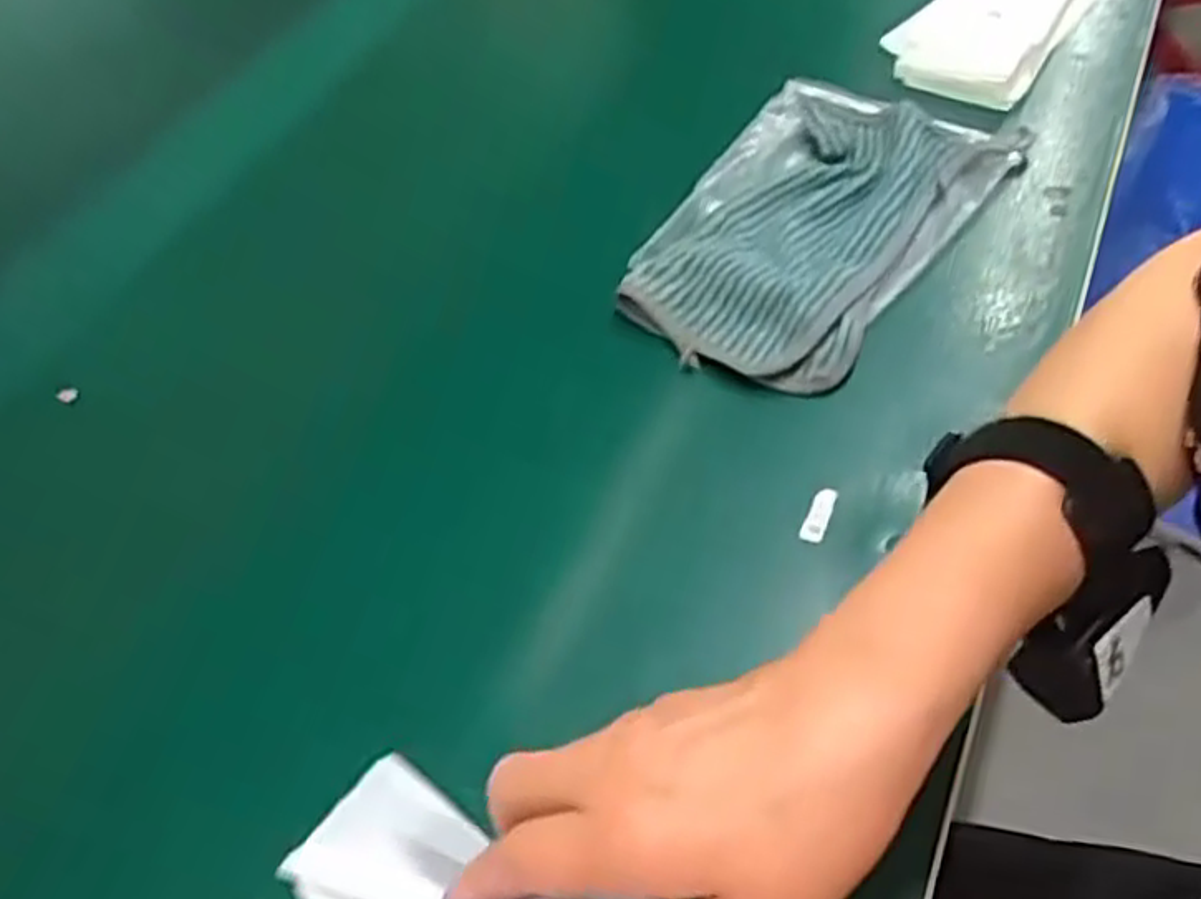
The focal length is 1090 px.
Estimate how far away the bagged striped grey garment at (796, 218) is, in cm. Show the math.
Opposite edges: (911, 103), (689, 367)
Real size ≈ 18.5 cm
Apparent size = √((911 − 689)² + (367 − 103)²) = 345 px
Distance = focal length × real size / apparent size = 1090 × 18.5 / 345 = 58.4 cm
